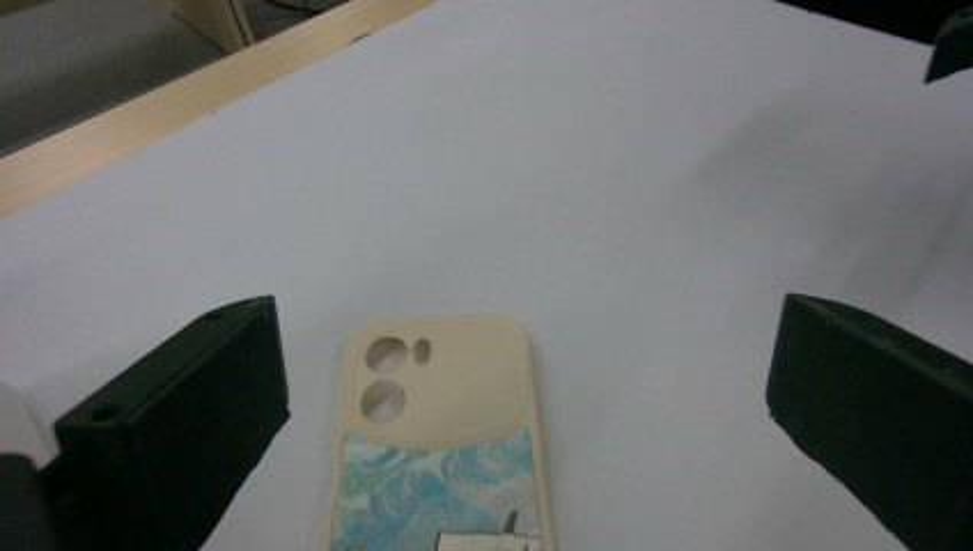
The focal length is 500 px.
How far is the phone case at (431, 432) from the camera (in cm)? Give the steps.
True size ≈ 8.3 cm
Opposite edges: (336, 432), (540, 432)
Size in pixels = 540 − 336 = 204 px
Depth = focal length × true size / size in pixels = 500 × 8.3 / 204 = 20.3 cm
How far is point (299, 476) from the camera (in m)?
0.196
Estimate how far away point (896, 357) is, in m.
0.065
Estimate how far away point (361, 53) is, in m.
0.383
